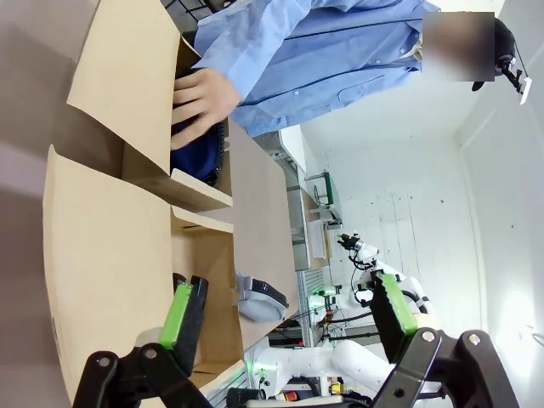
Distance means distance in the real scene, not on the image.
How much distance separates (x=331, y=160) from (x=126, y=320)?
11.951ft

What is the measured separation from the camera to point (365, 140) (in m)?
3.503

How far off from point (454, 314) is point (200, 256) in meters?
3.435

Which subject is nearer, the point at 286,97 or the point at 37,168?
the point at 37,168

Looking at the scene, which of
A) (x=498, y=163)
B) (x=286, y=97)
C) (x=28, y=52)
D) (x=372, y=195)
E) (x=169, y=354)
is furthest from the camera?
(x=372, y=195)

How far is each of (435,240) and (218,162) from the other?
332.2 cm

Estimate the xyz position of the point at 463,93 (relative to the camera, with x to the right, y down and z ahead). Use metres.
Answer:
(2.027, -1.211, 2.660)

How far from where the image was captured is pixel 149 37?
1.019ft

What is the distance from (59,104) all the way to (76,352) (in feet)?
0.931

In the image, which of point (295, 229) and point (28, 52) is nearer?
point (28, 52)

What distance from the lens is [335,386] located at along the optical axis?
1852 millimetres

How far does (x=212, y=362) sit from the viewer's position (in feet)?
1.566

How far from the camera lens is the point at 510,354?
222.2 centimetres

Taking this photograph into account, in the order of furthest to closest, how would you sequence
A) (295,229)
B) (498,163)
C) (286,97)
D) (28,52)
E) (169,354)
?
(498,163)
(295,229)
(286,97)
(28,52)
(169,354)

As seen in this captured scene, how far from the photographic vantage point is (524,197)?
2.200 meters

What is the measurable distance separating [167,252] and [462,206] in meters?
3.685

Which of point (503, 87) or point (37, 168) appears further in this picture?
point (503, 87)

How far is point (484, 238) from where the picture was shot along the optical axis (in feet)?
9.586

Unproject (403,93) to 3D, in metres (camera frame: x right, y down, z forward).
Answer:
(1.321, -1.152, 2.762)

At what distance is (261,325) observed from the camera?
797mm

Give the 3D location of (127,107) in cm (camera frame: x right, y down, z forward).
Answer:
(-14.2, -9.9, 26.8)

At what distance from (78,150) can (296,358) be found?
0.936m

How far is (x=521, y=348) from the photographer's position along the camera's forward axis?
2.072m
